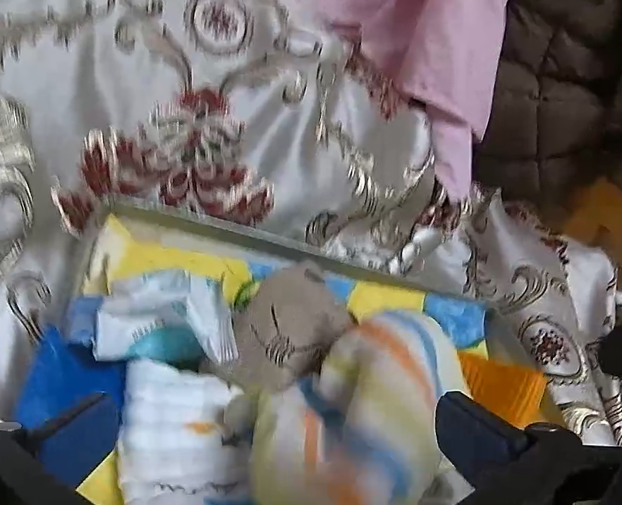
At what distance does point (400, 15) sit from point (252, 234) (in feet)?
1.499

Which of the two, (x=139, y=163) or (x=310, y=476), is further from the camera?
(x=139, y=163)

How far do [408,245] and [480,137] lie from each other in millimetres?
248

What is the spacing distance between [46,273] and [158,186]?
0.347ft

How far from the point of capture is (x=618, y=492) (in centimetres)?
6.7

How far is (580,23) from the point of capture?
600 millimetres

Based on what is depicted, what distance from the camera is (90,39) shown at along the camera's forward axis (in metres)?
0.339

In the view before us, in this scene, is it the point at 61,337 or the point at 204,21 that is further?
the point at 204,21

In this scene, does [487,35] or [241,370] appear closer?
[241,370]

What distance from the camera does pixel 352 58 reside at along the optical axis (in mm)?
503

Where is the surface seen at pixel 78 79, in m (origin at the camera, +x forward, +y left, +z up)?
(0.332, 0.162, 0.123)

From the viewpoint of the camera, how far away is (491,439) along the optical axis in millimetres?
110

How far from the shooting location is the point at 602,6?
1.892 feet

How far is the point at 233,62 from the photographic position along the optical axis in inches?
16.22

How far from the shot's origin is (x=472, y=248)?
1.971ft

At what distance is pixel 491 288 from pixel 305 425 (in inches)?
14.36

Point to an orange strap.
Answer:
(503,392)

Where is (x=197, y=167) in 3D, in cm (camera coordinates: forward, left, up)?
(38.5, 8.4, 6.4)
